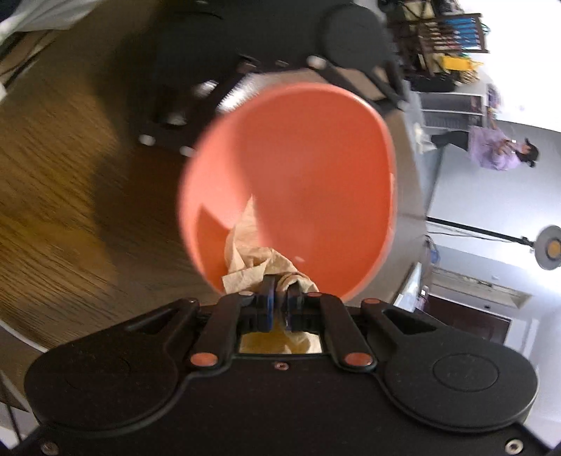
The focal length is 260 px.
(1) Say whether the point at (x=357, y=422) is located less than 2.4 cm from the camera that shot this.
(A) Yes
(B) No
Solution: (B)
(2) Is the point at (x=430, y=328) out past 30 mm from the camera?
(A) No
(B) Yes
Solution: (B)
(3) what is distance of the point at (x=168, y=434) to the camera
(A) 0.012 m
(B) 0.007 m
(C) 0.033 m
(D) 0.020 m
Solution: (C)
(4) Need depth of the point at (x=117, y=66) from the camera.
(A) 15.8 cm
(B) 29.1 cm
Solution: (A)
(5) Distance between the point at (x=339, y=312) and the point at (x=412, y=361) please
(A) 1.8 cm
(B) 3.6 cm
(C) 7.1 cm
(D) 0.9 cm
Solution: (B)
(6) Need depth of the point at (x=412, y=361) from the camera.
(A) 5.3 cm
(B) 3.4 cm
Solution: (A)
